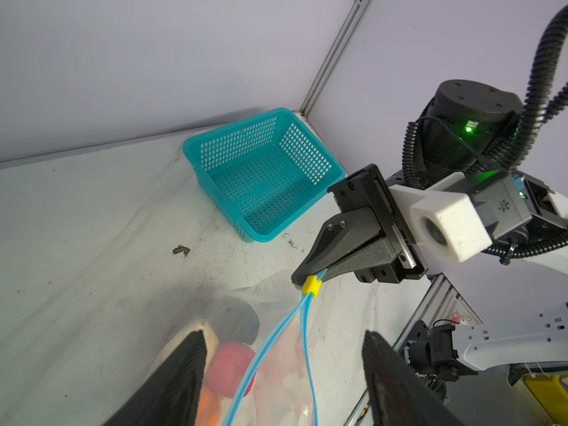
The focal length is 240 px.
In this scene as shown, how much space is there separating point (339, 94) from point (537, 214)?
0.731 m

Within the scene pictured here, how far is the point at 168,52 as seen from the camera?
481 mm

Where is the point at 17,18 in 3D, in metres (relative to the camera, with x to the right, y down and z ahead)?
(-0.365, -0.249, 0.331)

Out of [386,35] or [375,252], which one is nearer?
[375,252]

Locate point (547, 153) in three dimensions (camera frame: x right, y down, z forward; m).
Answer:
(0.598, -0.126, 0.529)

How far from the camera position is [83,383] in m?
0.351

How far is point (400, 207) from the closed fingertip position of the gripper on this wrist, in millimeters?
156

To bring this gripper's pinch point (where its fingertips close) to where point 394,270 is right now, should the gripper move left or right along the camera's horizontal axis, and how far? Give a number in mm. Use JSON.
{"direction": "right", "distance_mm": 101}

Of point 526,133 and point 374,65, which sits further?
point 374,65

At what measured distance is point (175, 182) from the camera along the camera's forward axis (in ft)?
1.828

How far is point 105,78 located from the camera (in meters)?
0.451

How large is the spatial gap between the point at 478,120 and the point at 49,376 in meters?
0.578

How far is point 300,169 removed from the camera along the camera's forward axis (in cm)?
72.7

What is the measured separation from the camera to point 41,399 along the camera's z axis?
0.330 metres

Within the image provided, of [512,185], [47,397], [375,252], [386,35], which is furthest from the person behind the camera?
[386,35]

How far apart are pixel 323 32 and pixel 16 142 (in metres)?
0.755

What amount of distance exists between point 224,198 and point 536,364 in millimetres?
581

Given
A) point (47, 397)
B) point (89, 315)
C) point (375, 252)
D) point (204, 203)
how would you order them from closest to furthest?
1. point (375, 252)
2. point (47, 397)
3. point (89, 315)
4. point (204, 203)

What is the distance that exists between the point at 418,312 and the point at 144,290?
0.678 meters

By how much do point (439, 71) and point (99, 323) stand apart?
2.917 ft

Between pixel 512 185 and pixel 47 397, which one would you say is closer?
pixel 512 185

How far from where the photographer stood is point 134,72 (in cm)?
47.2

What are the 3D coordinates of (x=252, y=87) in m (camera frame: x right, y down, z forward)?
(-0.090, -0.340, 0.695)

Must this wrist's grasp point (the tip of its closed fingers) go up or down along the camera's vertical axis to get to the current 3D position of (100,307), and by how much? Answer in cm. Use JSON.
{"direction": "down", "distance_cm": 9.6}

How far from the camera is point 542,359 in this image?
347 mm

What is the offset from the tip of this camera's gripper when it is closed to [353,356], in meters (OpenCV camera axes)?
(0.151, 0.245, 0.433)

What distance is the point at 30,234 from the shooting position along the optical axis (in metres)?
0.408
